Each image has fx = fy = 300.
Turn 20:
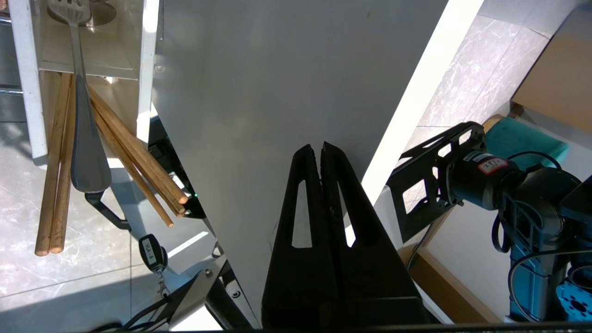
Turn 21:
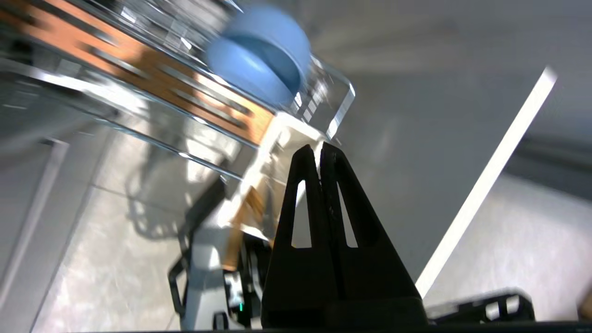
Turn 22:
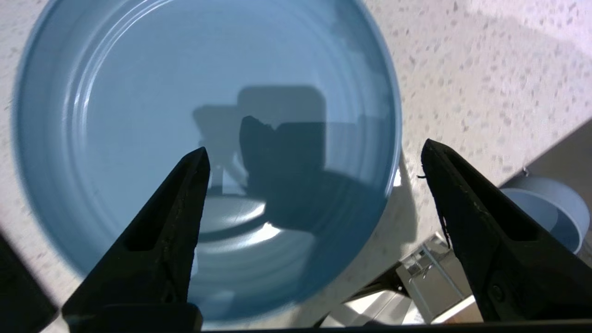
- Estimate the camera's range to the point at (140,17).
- Measured from the camera, the point at (140,17) is 180 mm away.
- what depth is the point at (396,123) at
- The point at (396,123) is at a depth of 153 mm.
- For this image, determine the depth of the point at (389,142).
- The photo places the point at (389,142) at a depth of 156 mm.
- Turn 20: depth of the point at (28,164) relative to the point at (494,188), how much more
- From the viewpoint, the point at (28,164) is farther than the point at (494,188) by approximately 330 mm.
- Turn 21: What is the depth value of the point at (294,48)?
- The point at (294,48) sits 347 mm from the camera.
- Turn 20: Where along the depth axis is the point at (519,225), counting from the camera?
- Relative to the camera, the point at (519,225) sits at a depth of 384 mm.
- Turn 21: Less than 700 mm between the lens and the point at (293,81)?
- Yes.
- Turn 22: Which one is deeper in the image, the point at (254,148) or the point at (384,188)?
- As for the point at (384,188) and the point at (254,148), the farther away is the point at (254,148).
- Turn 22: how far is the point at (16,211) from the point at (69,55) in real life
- The 3D distance between the point at (69,55) and the point at (16,211) comes to 115 mm.
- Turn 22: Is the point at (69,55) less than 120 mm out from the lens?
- No.
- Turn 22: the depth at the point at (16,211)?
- The camera is separated from the point at (16,211) by 204 mm.
